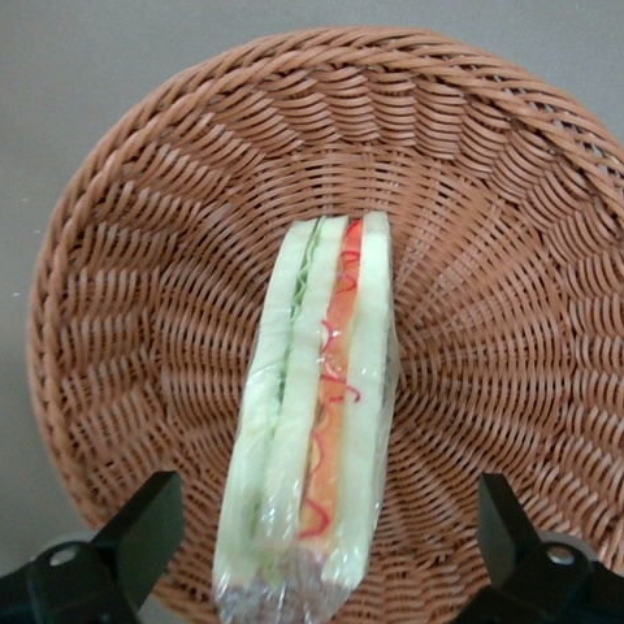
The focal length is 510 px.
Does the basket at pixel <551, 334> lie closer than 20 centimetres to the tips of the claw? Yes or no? yes
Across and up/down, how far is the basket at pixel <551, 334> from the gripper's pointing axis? right 10.0 centimetres, up 3.1 centimetres
